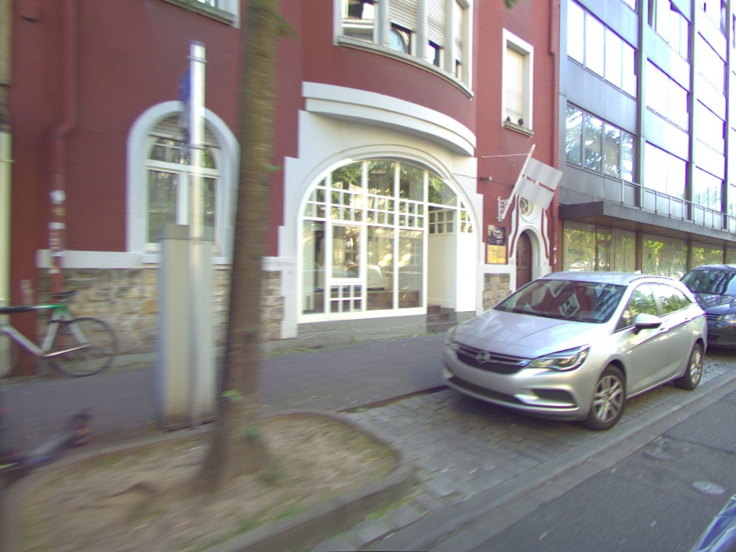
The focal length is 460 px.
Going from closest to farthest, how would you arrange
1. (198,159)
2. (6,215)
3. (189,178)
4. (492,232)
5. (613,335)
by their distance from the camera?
(613,335)
(6,215)
(198,159)
(189,178)
(492,232)

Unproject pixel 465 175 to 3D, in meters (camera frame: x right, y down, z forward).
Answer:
(2.23, -2.20, 10.34)

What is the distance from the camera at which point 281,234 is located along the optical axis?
7.49 metres

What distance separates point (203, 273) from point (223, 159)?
1.71 metres

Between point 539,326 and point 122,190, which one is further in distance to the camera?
point 122,190

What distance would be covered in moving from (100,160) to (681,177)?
22283mm

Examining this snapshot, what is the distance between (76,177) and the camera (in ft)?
18.7

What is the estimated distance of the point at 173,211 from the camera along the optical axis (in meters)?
6.90

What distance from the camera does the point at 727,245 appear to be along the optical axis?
79.9 ft

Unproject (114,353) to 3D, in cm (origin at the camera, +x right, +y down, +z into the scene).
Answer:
(-313, 92, 573)

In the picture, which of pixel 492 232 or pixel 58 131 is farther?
pixel 492 232

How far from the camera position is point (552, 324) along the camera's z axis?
4578 mm

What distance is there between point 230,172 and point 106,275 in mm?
2213

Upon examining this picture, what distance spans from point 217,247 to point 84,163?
80.0 inches

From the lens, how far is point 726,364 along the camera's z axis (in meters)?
7.42

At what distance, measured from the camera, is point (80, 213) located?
18.8ft

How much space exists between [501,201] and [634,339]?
22.4ft

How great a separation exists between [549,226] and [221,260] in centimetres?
930

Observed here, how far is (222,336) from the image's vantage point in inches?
270

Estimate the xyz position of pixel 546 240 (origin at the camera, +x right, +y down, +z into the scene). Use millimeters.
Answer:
(4933, -940, 12507)

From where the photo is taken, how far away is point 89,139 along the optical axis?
226 inches

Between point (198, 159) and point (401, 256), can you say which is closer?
point (198, 159)

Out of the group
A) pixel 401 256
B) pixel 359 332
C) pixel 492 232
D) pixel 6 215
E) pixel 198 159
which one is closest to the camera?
pixel 6 215
